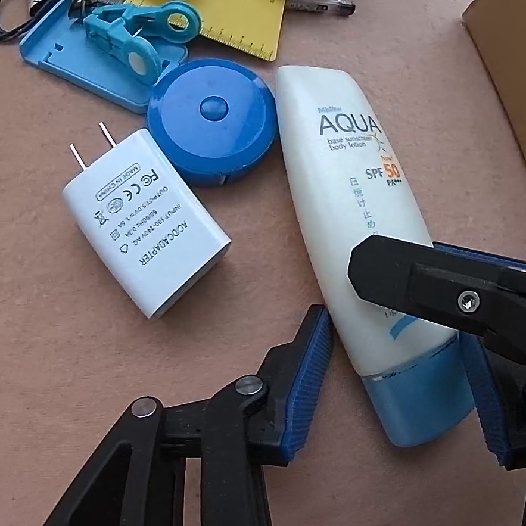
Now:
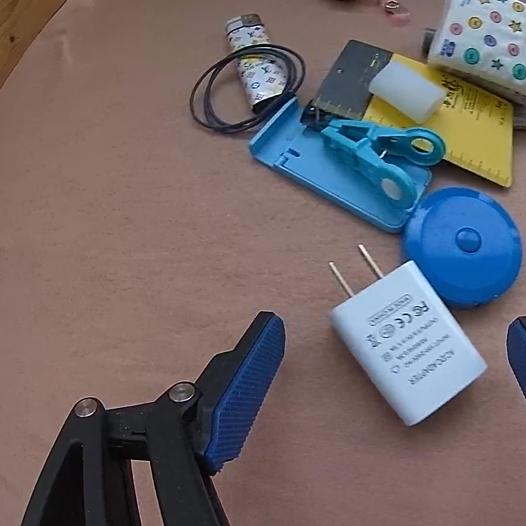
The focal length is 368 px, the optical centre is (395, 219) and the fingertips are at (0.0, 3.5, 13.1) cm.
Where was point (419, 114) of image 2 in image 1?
out of view
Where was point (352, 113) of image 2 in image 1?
out of view
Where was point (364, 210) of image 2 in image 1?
[114, 92]
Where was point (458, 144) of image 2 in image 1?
[221, 20]
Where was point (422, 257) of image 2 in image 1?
[161, 128]
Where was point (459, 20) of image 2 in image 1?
out of view
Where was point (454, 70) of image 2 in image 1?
out of view
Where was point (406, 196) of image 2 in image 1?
[150, 70]
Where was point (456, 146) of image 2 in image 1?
[218, 22]
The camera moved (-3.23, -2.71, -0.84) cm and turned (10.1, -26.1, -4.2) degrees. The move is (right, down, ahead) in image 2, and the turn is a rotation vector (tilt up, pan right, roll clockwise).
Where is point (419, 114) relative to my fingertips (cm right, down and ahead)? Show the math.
Same point in image 1: out of view, so can't triangulate
Estimated depth ≈ 15.6 cm
Right of the camera = (x − centre x) × depth ÷ focal length = (419 − 395) × 15.6 ÷ 368 = 1.0 cm
Down from the camera = (y − centre y) × depth ÷ focal length = (114 − 219) × 15.6 ÷ 368 = -4.5 cm
From the fingertips = (right, down, depth) − fingertips = (1.0, -4.5, 15.6) − (0.0, 3.5, 13.1) = (1.0, -8.0, 2.5) cm
Is that point where the fingertips would close? no
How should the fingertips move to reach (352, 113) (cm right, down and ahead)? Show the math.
Same point in image 1: out of view, so can't triangulate
Estimated depth ≈ 15.7 cm
Right of the camera ≈ -1.9 cm
Down from the camera ≈ -4.7 cm
From the fingertips = (right, down, depth) − fingertips = (-1.9, -4.7, 15.7) − (0.0, 3.5, 13.1) = (-1.9, -8.2, 2.6) cm
Is that point where the fingertips would close? no
